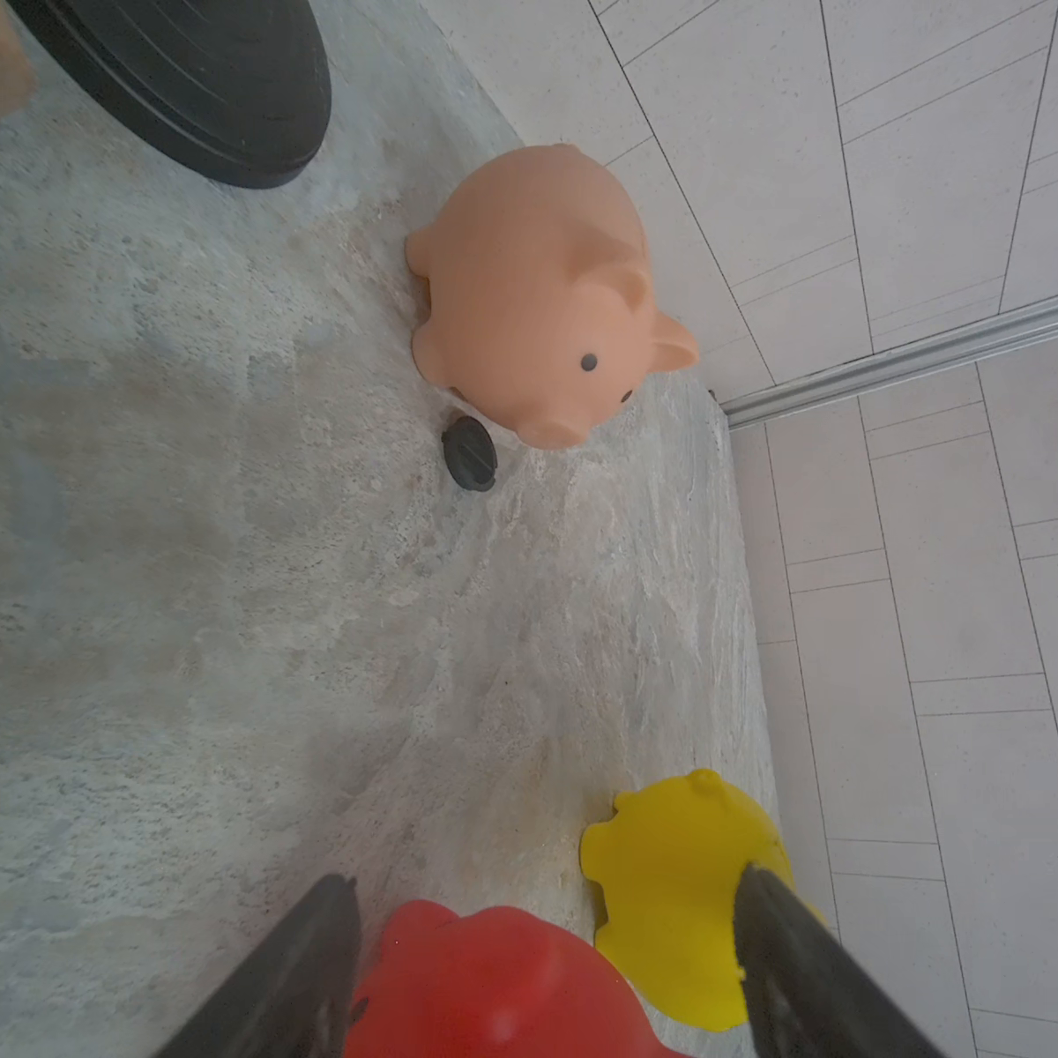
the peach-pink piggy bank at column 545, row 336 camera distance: 9.1 in
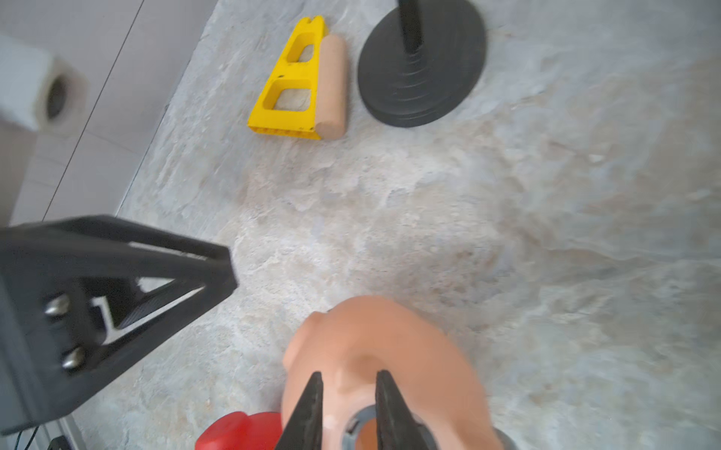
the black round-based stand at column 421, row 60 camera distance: 8.9 in
